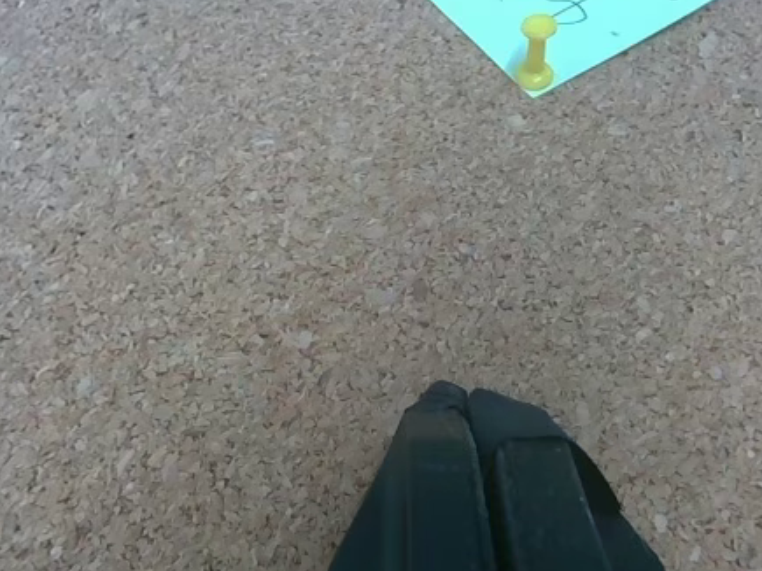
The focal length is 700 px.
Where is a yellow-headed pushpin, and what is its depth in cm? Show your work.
Position in the image: (540, 53)
Edge pixels: (533, 88), (538, 15)
Span in the image = sqrt((538 - 533)**2 + (88 - 15)**2) = 73 px
True span ~ 1.4 cm
Depth = focal length * true span / span in the image = 700 * 1.4 / 73 = 13.4 cm
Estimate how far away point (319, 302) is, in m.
0.120
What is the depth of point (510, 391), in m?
0.111
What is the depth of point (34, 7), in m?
0.159
